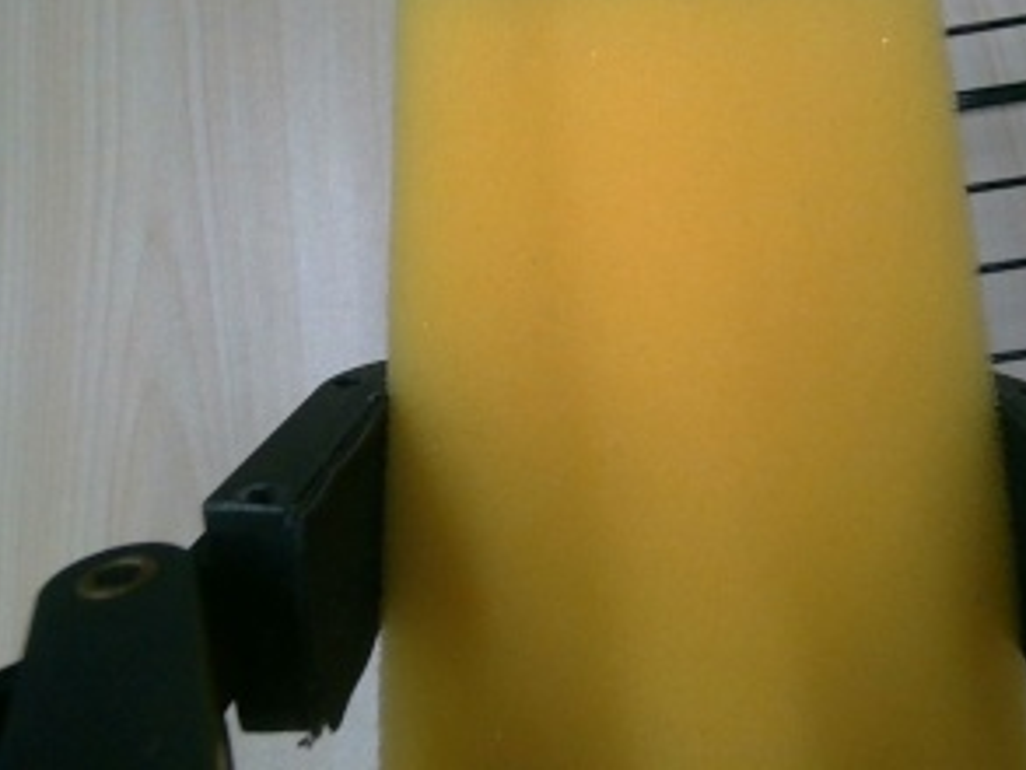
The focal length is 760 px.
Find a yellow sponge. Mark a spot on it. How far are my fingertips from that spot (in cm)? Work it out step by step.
Where the fingertips would meet: at (661, 393), depth ≈ 11.2 cm
Yellow sponge: at (698, 554), depth ≈ 7.0 cm
Forward = object depth − fingertip depth = 7.0 − 11.2 = -4.2 cm
Right of the fingertips ≈ 0.0 cm
Down from the fingertips ≈ 1.2 cm
Distance = √(forward² + right² + down²) = √((-4.2)² + 0.0² + 1.2²) = 4.4 cm
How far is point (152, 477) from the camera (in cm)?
18.4
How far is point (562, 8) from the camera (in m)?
0.081
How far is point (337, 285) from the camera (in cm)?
19.2
